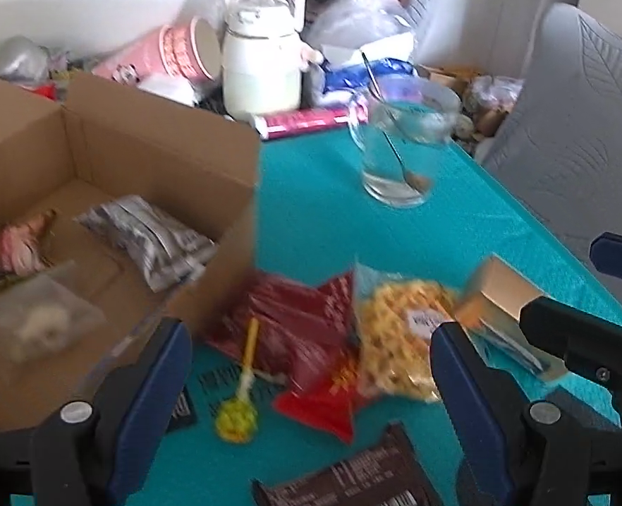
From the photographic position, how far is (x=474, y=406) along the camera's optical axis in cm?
8.4

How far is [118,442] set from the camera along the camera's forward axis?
2.73 inches

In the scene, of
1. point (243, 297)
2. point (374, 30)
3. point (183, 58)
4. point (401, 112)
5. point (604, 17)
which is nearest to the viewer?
point (243, 297)

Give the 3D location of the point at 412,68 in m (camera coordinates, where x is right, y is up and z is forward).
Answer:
(0.140, 0.249, 0.543)

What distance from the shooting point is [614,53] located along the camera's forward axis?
463 millimetres

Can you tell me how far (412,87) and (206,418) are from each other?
33.5cm

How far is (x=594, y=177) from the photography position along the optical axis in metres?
0.501

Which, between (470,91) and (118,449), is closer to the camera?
(118,449)

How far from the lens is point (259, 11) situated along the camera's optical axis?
0.413 metres

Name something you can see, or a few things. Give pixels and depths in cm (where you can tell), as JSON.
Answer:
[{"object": "grey-patterned packet", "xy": [146, 238], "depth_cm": 29.2}, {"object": "clear pouch", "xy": [40, 326]}, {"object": "table", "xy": [308, 188], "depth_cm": 42.7}]

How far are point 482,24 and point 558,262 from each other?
215.6 centimetres

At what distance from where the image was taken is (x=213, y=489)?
0.228m

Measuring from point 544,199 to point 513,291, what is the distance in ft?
1.201

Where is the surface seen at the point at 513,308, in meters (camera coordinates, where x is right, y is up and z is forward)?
(0.135, -0.039, 0.267)

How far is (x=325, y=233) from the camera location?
0.386 meters

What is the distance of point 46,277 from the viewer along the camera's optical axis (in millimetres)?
258

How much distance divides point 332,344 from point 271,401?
0.059 m

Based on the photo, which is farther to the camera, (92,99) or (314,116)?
(314,116)
